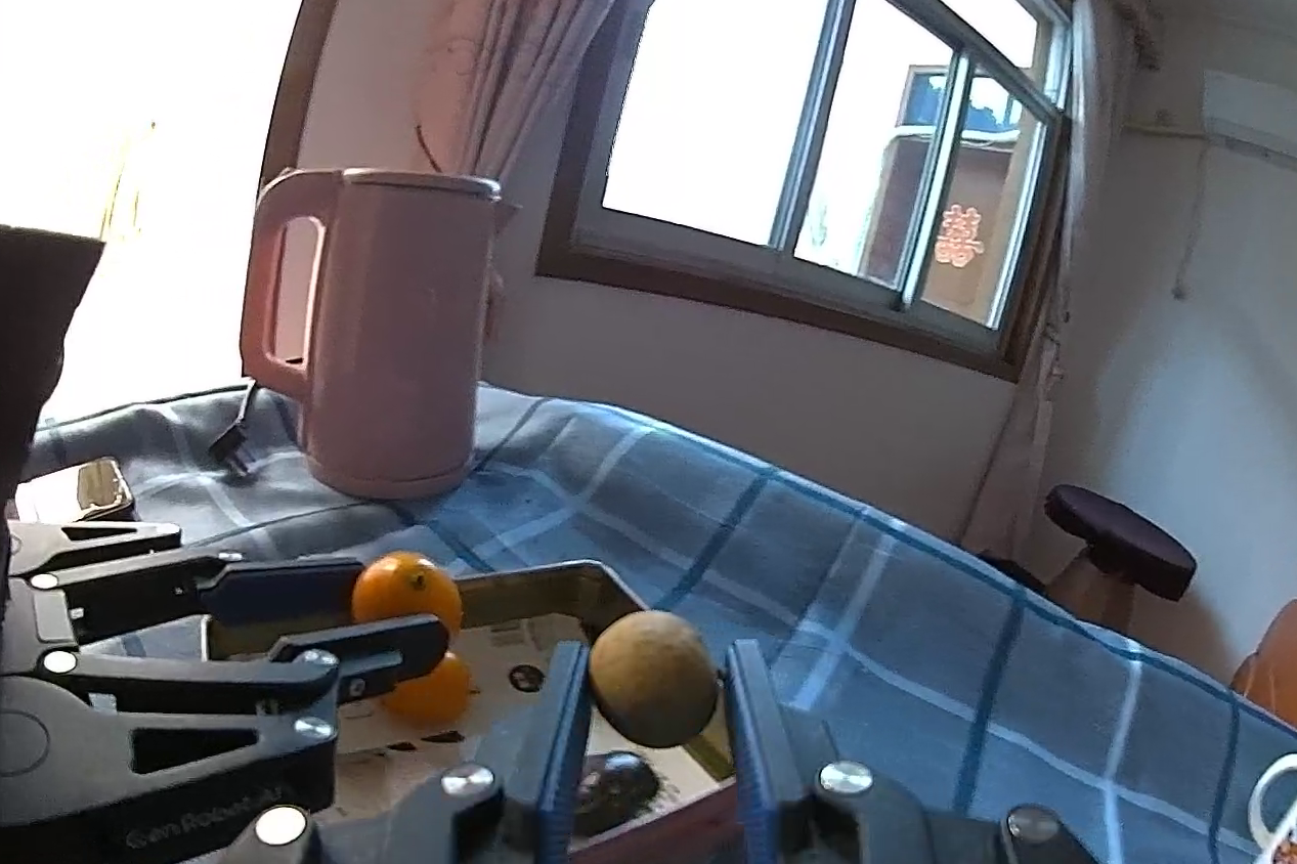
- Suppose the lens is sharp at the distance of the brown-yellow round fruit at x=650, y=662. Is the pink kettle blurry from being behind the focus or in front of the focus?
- behind the focus
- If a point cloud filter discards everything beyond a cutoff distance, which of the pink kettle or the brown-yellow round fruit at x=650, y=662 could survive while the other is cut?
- the brown-yellow round fruit
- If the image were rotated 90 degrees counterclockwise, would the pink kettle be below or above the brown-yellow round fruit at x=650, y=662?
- below
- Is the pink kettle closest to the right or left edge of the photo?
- left
